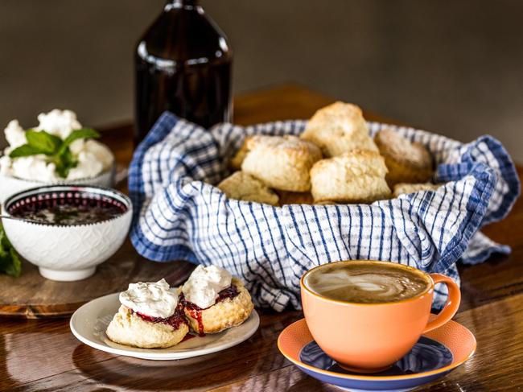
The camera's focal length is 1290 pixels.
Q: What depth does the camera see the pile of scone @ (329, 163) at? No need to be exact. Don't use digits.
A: One hundred sixteen centimetres
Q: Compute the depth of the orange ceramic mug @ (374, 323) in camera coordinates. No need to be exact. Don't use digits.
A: Ninety-five centimetres
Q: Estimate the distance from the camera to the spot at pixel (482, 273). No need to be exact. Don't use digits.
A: One hundred twenty-one centimetres
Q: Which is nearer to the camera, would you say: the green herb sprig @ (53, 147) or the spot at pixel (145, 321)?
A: The spot at pixel (145, 321)
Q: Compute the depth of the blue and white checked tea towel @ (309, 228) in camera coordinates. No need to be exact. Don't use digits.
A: One hundred ten centimetres
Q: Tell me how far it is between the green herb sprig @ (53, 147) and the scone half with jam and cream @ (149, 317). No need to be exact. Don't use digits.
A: Thirty-one centimetres
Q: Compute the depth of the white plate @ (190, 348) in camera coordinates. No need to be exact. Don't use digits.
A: One hundred four centimetres
